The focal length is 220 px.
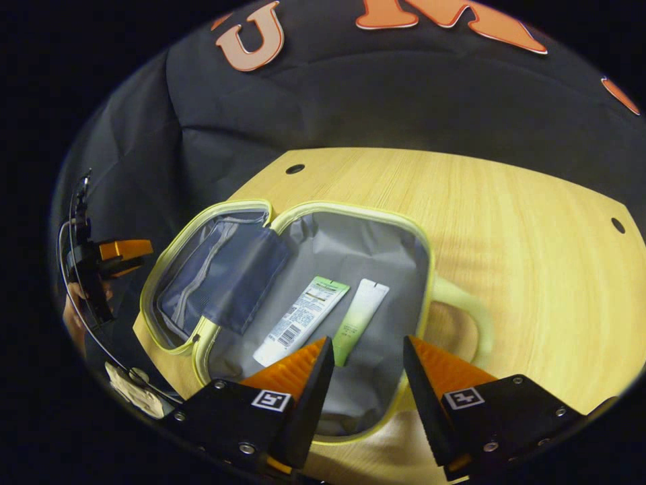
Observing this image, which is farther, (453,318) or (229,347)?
(229,347)

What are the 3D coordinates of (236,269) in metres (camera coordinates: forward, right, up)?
(0.246, -0.106, -0.035)

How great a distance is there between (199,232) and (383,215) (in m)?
0.336

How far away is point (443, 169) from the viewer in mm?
376

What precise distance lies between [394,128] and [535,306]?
0.476 meters

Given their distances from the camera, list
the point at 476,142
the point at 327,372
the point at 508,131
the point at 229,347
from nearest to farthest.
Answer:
the point at 327,372, the point at 229,347, the point at 508,131, the point at 476,142

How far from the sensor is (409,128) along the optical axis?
0.391 m

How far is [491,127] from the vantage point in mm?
271

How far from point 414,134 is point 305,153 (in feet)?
1.039

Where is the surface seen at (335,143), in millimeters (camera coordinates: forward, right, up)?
(539, 22, 307)

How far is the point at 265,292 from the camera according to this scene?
0.264 m

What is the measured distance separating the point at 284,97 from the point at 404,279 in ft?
1.853

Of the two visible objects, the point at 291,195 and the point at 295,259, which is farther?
the point at 291,195

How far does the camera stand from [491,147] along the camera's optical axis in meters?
0.311

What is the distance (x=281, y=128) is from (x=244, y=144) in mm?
172

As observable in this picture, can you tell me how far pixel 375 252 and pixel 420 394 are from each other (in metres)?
0.218

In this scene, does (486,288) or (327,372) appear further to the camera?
(486,288)

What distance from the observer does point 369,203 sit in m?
0.367

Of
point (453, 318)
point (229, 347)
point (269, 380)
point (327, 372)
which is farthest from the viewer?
point (229, 347)

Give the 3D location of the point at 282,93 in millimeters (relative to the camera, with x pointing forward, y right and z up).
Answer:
(433, -133, 437)

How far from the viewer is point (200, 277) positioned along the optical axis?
319 millimetres

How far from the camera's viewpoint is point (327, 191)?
0.425 m

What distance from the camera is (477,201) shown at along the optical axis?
296 mm
